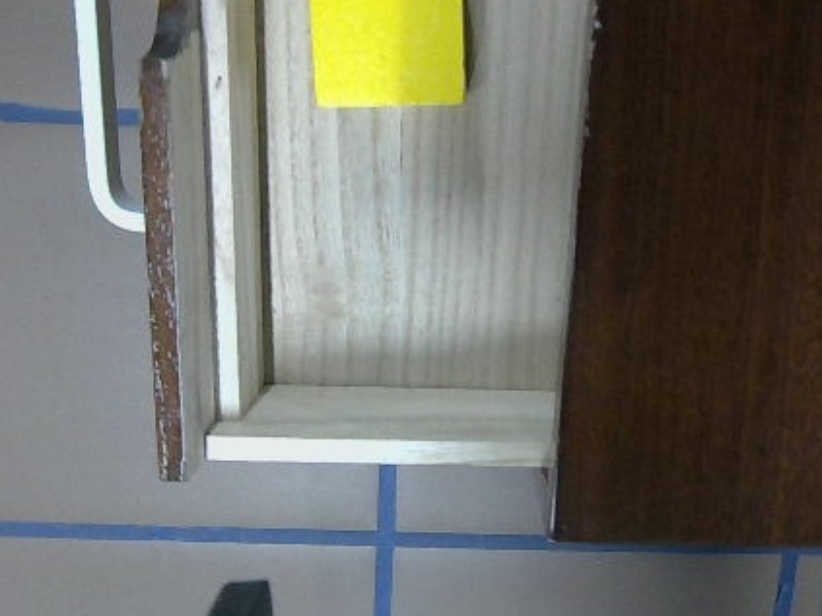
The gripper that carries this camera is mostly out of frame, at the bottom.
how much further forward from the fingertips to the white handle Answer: The white handle: 169 mm.
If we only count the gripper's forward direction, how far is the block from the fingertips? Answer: Estimated 141 mm.
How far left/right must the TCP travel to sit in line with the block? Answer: Close to 41 mm to the left.
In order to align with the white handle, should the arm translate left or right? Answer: From what I can see, left.
